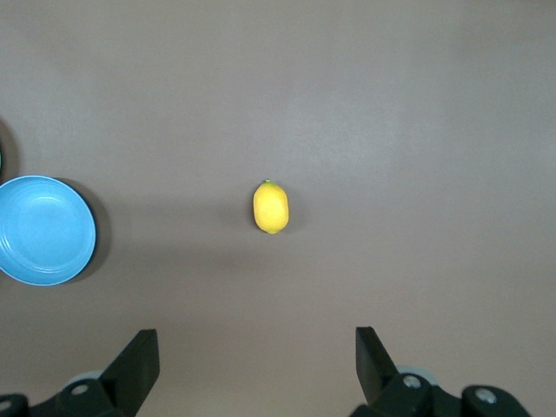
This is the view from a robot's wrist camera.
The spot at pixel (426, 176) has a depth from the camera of 0.604 meters.
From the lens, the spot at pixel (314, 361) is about 0.644 meters away.
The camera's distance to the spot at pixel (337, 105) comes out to 0.588 meters.
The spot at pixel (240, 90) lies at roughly 0.584 meters from the camera.
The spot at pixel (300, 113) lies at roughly 0.589 meters from the camera.
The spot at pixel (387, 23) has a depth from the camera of 0.572 meters.
